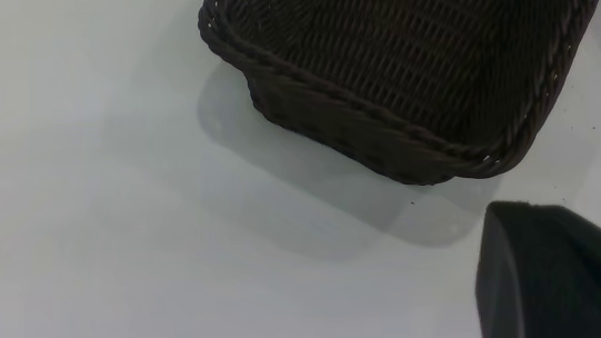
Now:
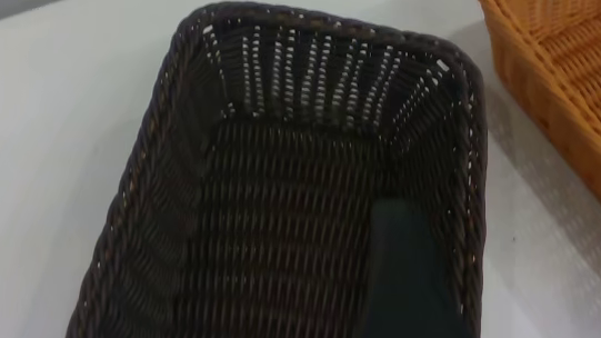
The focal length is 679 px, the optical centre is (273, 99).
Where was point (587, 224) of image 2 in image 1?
out of view
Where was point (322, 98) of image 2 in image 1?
out of view
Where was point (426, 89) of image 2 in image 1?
out of view
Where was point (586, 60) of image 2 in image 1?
out of view
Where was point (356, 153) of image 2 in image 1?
out of view
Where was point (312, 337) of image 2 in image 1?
[425, 60]
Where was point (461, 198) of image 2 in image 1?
out of view
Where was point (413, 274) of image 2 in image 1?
on the gripper
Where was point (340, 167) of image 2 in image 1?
out of view
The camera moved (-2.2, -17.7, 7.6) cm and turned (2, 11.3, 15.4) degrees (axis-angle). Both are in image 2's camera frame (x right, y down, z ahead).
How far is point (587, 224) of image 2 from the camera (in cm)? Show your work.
Same point in image 1: out of view, so can't triangulate
Depth by eye ≈ 50.1 cm
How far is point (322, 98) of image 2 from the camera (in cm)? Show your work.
Same point in image 1: out of view, so can't triangulate
Depth by eye ≈ 51.5 cm
